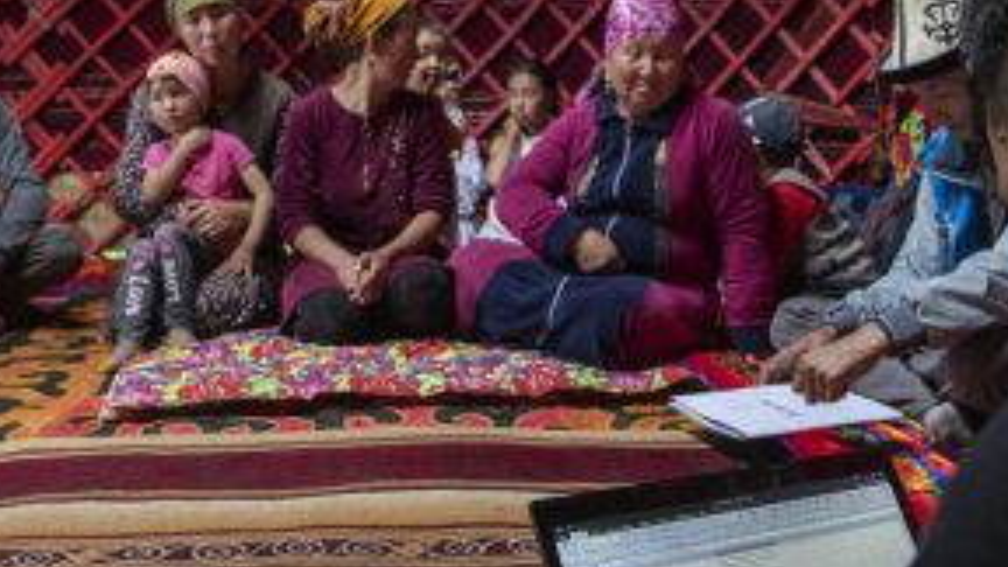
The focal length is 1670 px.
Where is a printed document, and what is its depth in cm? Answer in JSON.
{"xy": [775, 411], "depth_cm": 267.8}
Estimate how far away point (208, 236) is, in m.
3.900
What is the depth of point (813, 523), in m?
1.834
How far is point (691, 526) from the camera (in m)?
1.788
